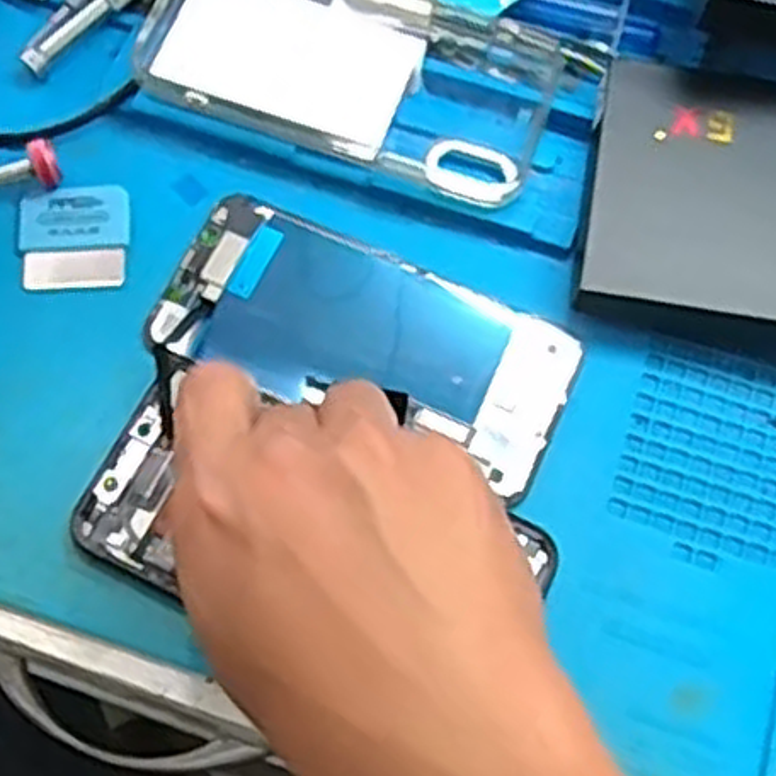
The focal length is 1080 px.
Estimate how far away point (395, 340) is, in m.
0.38
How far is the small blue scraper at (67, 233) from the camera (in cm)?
39.2
